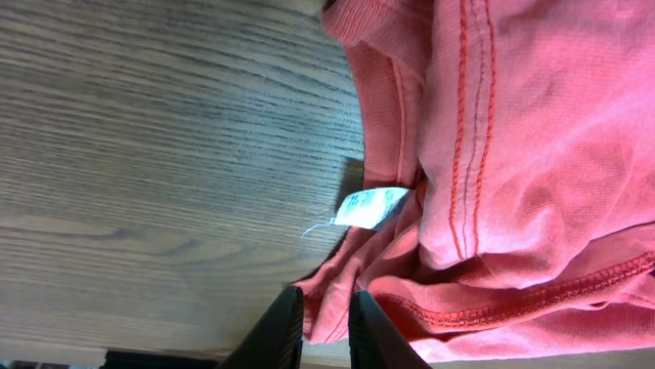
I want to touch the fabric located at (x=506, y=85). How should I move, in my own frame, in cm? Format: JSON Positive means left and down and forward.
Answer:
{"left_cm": -4.9, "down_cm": -5.7, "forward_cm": 2.2}
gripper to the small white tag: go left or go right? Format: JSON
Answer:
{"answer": "right"}
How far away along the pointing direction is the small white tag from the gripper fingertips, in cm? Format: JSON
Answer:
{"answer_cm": 6.3}
